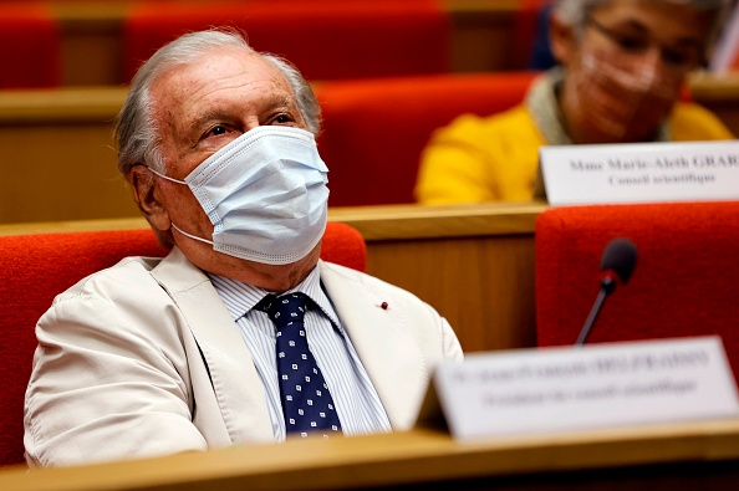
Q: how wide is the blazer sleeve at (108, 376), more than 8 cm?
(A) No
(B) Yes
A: B
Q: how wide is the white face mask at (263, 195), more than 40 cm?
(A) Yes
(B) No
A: B
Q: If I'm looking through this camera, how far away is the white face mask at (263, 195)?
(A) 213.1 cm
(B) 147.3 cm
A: A
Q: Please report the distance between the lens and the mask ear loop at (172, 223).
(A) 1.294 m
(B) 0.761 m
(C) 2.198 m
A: C
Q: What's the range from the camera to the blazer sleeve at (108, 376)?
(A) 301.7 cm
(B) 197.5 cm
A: B
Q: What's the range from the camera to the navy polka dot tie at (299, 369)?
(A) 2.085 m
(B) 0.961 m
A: A
